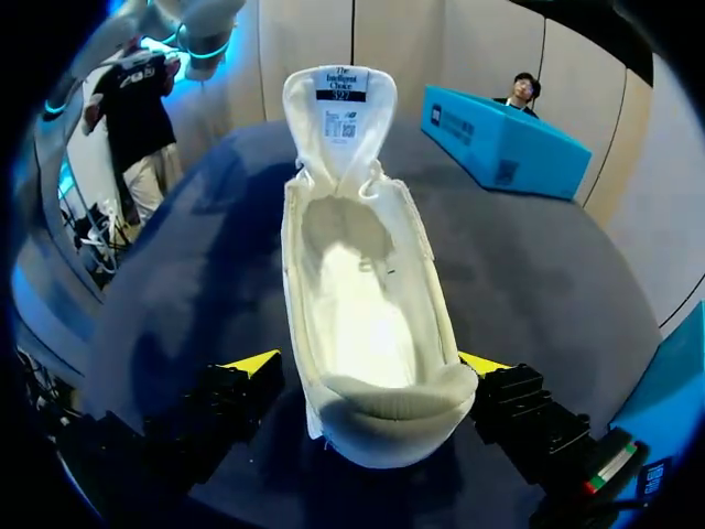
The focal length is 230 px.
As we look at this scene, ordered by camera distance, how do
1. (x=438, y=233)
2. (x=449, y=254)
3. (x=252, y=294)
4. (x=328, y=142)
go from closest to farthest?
1. (x=328, y=142)
2. (x=252, y=294)
3. (x=449, y=254)
4. (x=438, y=233)

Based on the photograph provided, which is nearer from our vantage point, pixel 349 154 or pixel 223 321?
pixel 349 154

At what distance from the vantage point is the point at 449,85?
124.1 centimetres

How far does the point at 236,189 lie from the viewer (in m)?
0.337

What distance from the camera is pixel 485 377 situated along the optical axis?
72 millimetres

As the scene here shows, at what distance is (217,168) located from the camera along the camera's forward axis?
0.412m

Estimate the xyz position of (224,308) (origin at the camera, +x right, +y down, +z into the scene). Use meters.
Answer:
(-0.139, 0.036, 0.192)

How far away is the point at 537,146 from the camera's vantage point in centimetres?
27.9

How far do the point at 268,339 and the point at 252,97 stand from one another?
6.377 feet

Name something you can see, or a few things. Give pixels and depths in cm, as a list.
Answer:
- white tongue (338, 105): 13.0 cm

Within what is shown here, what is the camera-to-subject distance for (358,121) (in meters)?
0.137

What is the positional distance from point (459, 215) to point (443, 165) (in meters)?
0.168

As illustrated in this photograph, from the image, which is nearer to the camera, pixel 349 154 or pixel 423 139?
pixel 349 154

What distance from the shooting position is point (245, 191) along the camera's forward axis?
1.084 ft

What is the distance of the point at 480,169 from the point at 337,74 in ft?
1.066

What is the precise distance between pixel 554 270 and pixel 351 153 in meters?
0.283

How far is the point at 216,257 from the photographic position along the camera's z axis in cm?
23.4

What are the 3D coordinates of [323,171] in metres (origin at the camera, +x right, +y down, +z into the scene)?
(-0.032, -0.072, 0.155)
